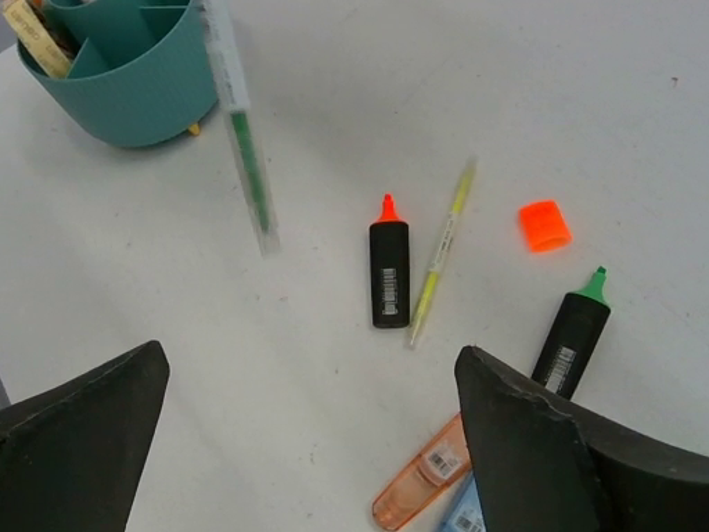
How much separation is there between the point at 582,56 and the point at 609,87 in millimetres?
38

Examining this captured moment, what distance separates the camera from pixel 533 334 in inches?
13.44

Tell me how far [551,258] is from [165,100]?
30.8 centimetres

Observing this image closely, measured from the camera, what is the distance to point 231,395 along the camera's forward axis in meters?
0.354

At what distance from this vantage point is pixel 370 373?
34.6cm

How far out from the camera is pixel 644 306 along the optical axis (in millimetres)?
339

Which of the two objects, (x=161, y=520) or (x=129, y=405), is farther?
(x=161, y=520)

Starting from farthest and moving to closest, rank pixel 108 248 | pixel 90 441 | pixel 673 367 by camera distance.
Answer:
pixel 108 248 > pixel 673 367 > pixel 90 441

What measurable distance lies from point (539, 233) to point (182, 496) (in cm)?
28.5

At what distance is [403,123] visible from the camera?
1.435ft

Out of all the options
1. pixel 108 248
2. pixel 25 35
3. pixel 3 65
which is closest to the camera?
pixel 25 35

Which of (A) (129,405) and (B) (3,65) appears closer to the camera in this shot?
(A) (129,405)

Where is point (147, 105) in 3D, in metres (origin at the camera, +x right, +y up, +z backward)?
(-0.159, 0.123, -0.416)

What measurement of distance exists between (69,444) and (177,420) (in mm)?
275

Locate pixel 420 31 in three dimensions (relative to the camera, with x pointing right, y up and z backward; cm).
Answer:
(5.7, 20.3, -48.3)

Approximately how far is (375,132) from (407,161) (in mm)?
40

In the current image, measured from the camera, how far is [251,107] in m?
0.475

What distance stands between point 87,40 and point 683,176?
17.15 inches

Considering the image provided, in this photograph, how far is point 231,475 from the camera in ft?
1.080

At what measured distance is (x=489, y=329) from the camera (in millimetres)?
348

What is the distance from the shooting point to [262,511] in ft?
1.037

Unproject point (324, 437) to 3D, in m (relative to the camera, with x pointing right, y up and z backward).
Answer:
(-0.019, -0.107, -0.332)

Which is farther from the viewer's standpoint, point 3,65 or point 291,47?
point 3,65
